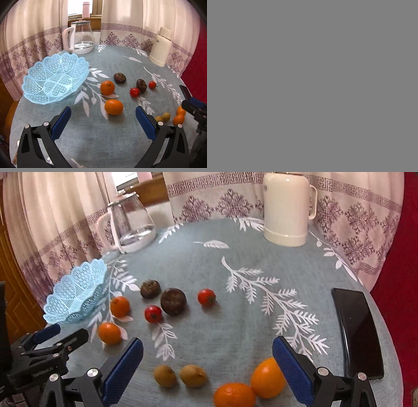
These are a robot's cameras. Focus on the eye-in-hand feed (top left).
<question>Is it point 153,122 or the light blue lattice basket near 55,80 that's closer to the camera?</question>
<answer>point 153,122</answer>
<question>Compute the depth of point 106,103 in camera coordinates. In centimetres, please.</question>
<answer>17 cm</answer>
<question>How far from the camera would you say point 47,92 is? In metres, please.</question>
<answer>0.20 m</answer>
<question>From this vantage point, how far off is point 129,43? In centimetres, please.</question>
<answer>56 cm</answer>
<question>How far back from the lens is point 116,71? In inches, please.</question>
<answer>12 in</answer>
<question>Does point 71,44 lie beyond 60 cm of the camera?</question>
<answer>no</answer>
